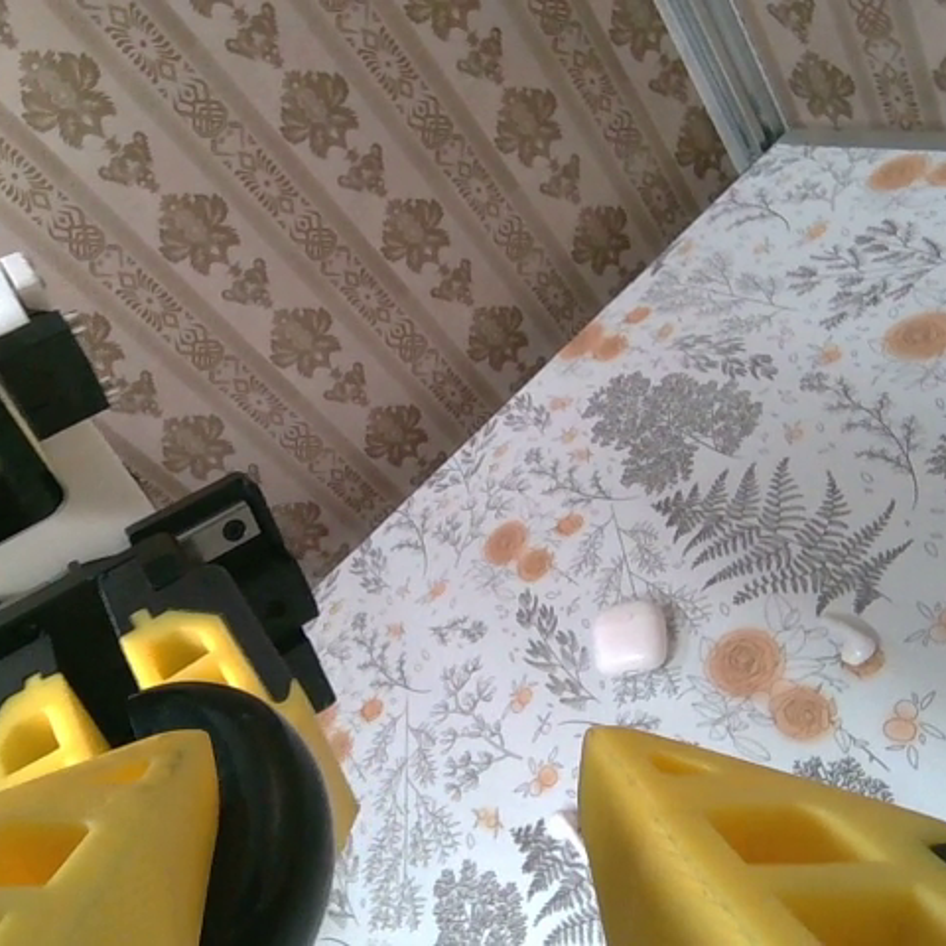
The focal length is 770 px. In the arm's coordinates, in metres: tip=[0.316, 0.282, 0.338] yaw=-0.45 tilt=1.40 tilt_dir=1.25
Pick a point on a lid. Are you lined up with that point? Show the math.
Lid: at (257, 830)
Going straight down, the gripper lands: below the image
Offset right in the image: about -0.019 m
Offset up in the image: about -0.005 m (measured parallel to the ground, though from here the point appears above the landing spot)
Image right, in the arm's axes = (cos(yaw), sin(yaw)) = (cos(-0.45), sin(-0.45)) = (0.900, -0.435)
Image up, in the arm's axes = (-sin(yaw), cos(yaw)) = (0.435, 0.900)
Move = offset right * image right + offset up * image up = -0.019 * (0.900, -0.435) + (-0.005) * (0.435, 0.900) = (-0.019, 0.004) m
Goal = tip + move = (0.316, 0.282) + (-0.019, 0.004) = (0.297, 0.286) m
Distance to move = sqrt((-0.019)^2 + 0.004^2) = 0.019 m
Lined up (within 0.02 m)? 0.019 < 0.02, so yes
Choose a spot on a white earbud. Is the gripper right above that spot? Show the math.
White earbud: at (852, 635)
Going straight down, the gripper lands: below the image
Offset right in the image: about 0.055 m
Offset up in the image: about 0.198 m
Image right, in the arm's axes = (cos(yaw), sin(yaw)) = (cos(-0.45), sin(-0.45)) = (0.900, -0.435)
Image up, in the arm's axes = (-sin(yaw), cos(yaw)) = (0.435, 0.900)
Move = offset right * image right + offset up * image up = 0.055 * (0.900, -0.435) + 0.198 * (0.435, 0.900) = (0.136, 0.154) m
Goal = tip + move = (0.316, 0.282) + (0.136, 0.154) = (0.452, 0.436) m
Distance to move = sqrt(0.136^2 + 0.154^2) = 0.205 m
Lined up (within 0.02 m)? 0.205 >= 0.02, so no
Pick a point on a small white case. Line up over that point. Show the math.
Small white case: at (631, 635)
Going straight down, the gripper lands: below the image
Offset right in the image: about -0.047 m
Offset up in the image: about 0.247 m
Image right, in the arm's axes = (cos(yaw), sin(yaw)) = (cos(-0.45), sin(-0.45)) = (0.900, -0.435)
Image up, in the arm's axes = (-sin(yaw), cos(yaw)) = (0.435, 0.900)
Move = offset right * image right + offset up * image up = -0.047 * (0.900, -0.435) + 0.247 * (0.435, 0.900) = (0.065, 0.243) m
Goal = tip + move = (0.316, 0.282) + (0.065, 0.243) = (0.381, 0.525) m
Distance to move = sqrt(0.065^2 + 0.243^2) = 0.252 m
Lined up before moving (within 0.02 m)? 0.252 >= 0.02, so no
